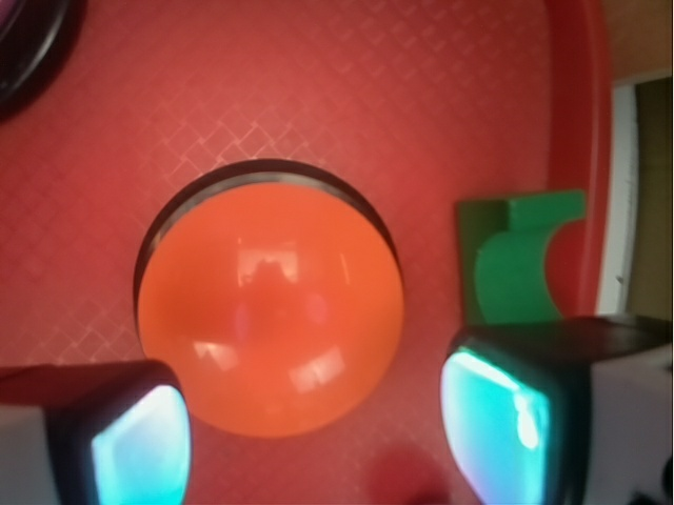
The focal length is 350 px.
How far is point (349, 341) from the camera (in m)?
0.10
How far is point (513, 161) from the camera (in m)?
0.14
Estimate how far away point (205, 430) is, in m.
0.13
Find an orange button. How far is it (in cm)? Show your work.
Pixel: (270, 315)
Edges: (195, 207), (352, 407)
Size in the image = √((352 − 195)² + (407 − 207)²) = 254 px
Actual size ≈ 7.2 cm
Depth = focal length × actual size / size in the image = 350 × 7.2 / 254 = 9.9 cm
